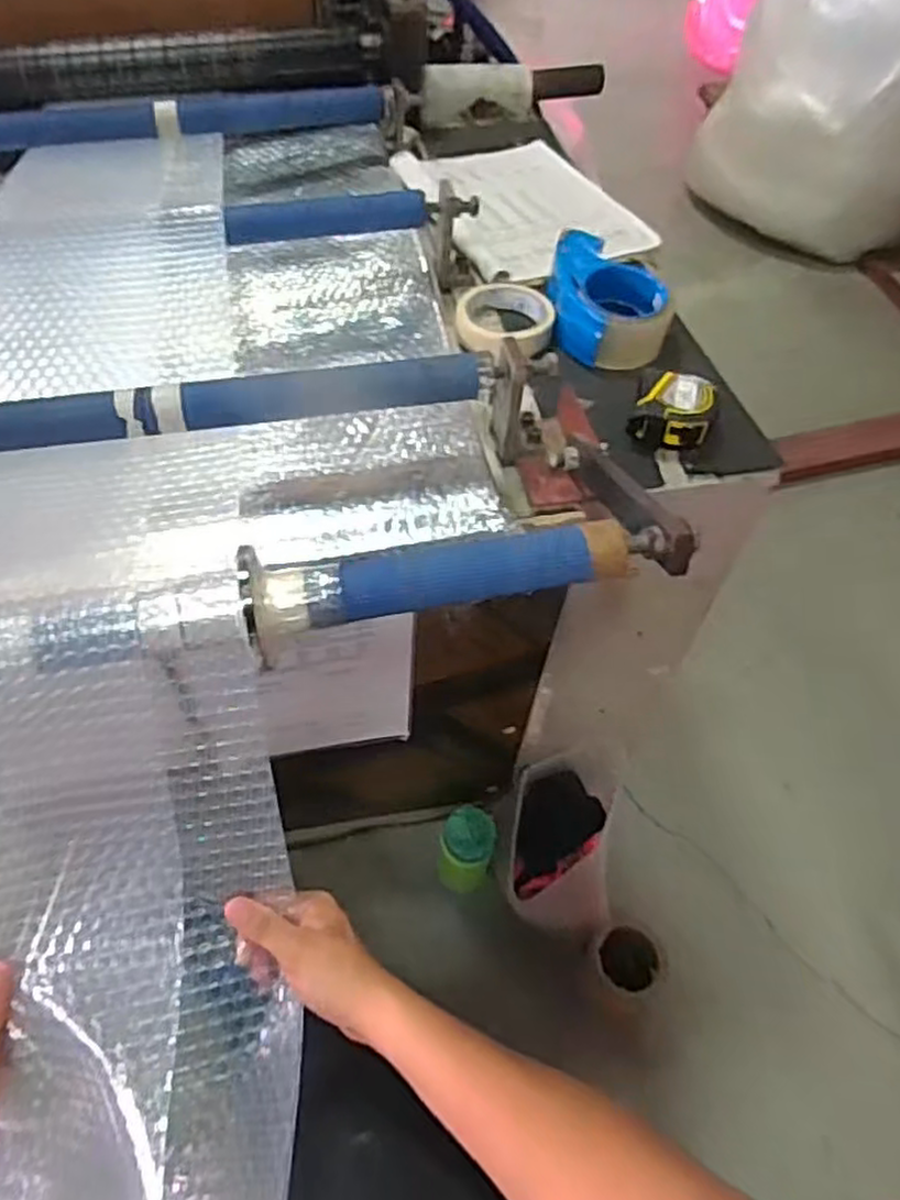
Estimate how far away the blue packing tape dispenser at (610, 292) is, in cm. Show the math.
Edge pixels: (592, 234), (592, 369)
Actual size ≈ 13.1 cm
Apparent size = 369 − 234 = 135 px
Focal length ≈ 770 px
Depth = focal length × actual size ÷ apparent size = 770 × 13.1 ÷ 135 = 74.7 cm
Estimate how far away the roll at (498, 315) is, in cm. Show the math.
Edge pixels: (452, 318), (555, 318)
Actual size ≈ 10.3 cm
Apparent size = 555 − 452 = 103 px
Depth = focal length × actual size ÷ apparent size = 770 × 10.3 ÷ 103 = 77.0 cm
